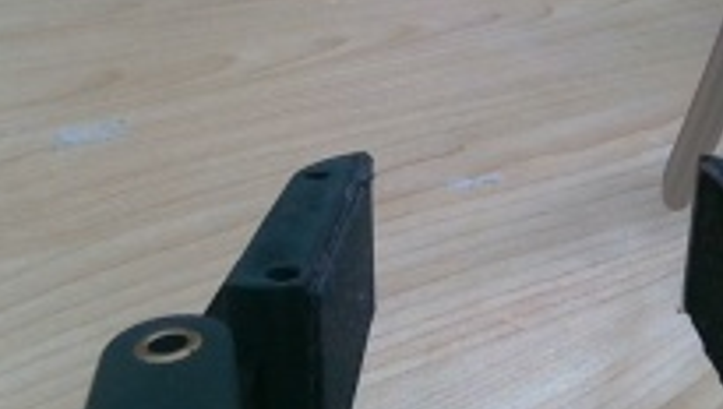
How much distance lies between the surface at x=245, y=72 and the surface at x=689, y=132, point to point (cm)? 17.1cm.
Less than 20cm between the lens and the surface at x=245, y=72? No.
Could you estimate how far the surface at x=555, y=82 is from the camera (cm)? 30.8cm.
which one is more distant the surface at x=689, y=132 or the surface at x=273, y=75 The surface at x=273, y=75.
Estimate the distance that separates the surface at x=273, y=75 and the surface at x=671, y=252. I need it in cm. 16.2cm.
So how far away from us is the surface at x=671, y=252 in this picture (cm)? 22.3cm.
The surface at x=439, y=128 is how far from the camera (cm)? 27.4cm.
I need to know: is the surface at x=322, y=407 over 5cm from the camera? Yes.
